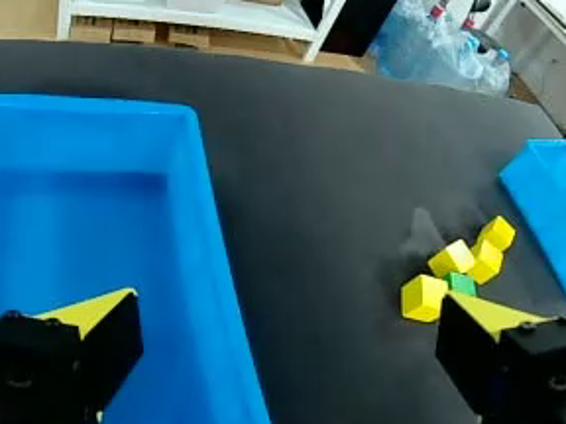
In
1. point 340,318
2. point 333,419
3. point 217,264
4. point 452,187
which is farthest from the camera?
point 452,187

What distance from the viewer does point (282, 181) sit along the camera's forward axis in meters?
0.377

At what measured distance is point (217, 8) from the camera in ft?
4.776

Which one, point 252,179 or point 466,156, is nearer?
point 252,179

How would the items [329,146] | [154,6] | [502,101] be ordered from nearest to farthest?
[329,146] < [502,101] < [154,6]

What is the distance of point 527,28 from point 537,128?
8.562 feet

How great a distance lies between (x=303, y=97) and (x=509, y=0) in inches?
113.69

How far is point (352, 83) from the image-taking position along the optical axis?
0.521 m

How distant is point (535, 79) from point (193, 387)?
10.973 feet

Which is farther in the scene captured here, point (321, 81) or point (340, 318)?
point (321, 81)

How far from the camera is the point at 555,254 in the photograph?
18.26 inches

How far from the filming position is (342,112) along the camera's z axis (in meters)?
0.475

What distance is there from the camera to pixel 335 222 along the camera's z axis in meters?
0.375

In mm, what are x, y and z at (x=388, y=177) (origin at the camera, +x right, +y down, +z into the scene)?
(114, -36, 441)

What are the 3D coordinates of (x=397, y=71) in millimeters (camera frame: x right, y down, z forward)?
(566, -676, 1886)

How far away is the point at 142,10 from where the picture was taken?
134.0cm

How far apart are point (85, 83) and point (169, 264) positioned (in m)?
0.195

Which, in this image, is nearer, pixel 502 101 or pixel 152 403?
pixel 152 403

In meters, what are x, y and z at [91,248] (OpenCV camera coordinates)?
(-0.135, 0.029, 0.272)

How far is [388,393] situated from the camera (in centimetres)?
30.0

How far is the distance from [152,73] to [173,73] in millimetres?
23

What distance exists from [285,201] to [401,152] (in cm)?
18.9

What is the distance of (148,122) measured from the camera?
0.277 meters
